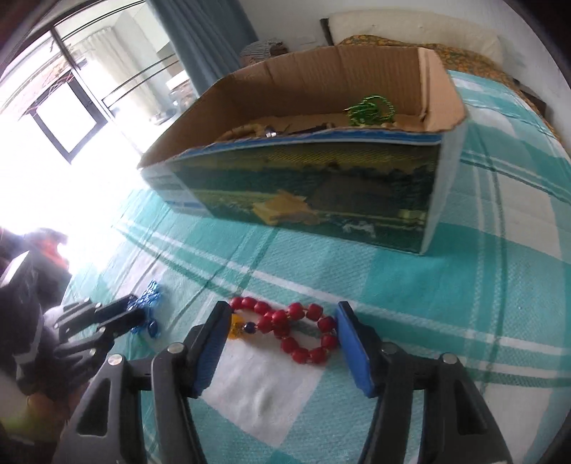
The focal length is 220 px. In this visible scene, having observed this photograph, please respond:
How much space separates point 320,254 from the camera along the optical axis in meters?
0.15

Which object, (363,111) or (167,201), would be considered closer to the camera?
(363,111)

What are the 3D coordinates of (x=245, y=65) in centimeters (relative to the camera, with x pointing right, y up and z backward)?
(-33.4, 170.0, -151.0)

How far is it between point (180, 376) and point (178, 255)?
0.16 meters

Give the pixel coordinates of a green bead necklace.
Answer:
[371,107]

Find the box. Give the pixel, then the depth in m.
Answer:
[321, 150], 0.088 m

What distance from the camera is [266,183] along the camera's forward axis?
12.7cm

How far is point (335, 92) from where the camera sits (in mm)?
217

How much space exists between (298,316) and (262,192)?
7.9 centimetres

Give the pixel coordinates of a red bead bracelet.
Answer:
[296,330]

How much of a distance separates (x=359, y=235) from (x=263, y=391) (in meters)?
0.11

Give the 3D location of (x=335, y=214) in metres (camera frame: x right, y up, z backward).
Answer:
(0.032, 0.019, -0.126)

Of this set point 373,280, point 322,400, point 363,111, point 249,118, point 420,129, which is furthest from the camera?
point 249,118

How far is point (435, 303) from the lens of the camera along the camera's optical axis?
101mm

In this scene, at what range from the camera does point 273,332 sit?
12.3cm

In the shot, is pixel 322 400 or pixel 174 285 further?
pixel 174 285

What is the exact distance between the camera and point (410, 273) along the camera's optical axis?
0.12 m

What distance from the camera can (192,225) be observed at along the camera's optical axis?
0.733 ft

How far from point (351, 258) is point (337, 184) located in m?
0.06

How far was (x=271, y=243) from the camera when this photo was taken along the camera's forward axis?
17.0 cm
